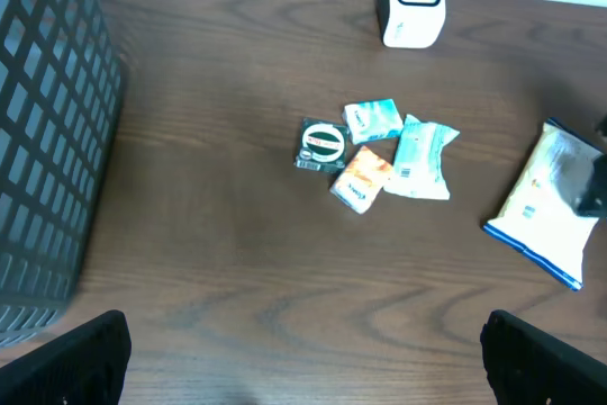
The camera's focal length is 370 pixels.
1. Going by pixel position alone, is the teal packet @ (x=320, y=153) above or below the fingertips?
above
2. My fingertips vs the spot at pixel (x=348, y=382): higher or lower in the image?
higher
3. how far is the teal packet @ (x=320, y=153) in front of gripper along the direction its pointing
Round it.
about 38 centimetres
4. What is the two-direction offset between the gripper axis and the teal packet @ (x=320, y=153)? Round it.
2 centimetres right, 8 centimetres down
